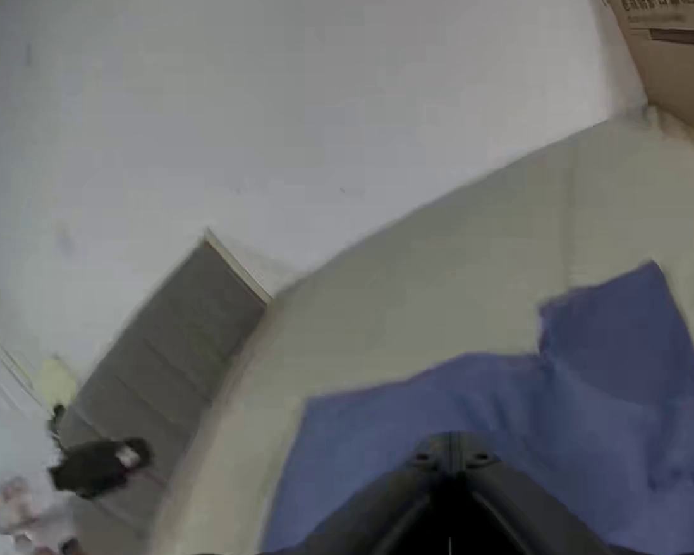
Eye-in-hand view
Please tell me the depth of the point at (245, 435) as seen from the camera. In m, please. 0.750 m
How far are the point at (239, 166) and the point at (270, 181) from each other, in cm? 13.0 cm
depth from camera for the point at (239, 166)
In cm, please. 118.8 cm
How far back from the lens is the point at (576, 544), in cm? 4.5 cm
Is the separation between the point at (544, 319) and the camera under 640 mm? yes
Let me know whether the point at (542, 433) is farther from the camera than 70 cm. no
